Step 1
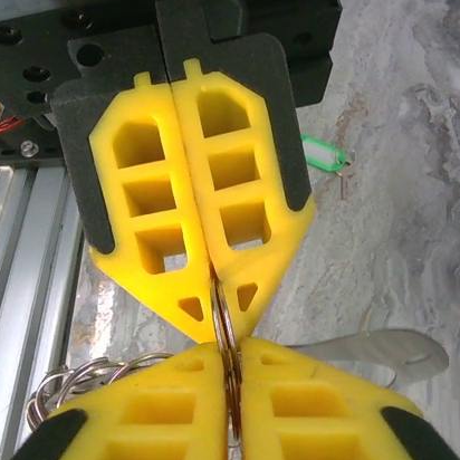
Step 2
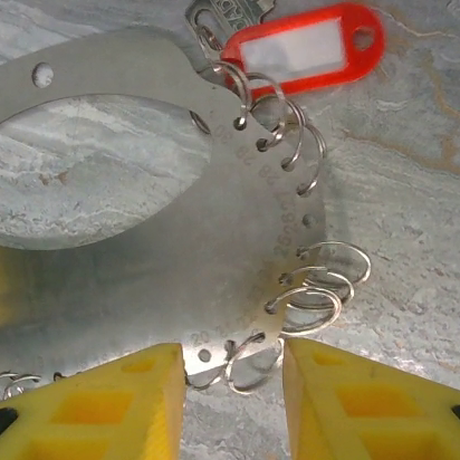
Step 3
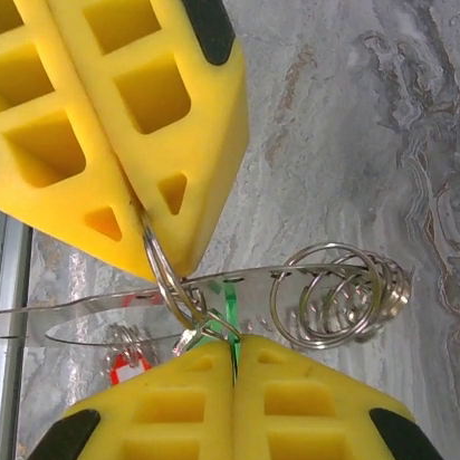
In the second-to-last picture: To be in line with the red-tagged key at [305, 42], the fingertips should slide two centimetres right.
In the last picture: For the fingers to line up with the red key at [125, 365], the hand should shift six centimetres left.
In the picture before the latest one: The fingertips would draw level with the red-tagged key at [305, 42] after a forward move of seven centimetres.
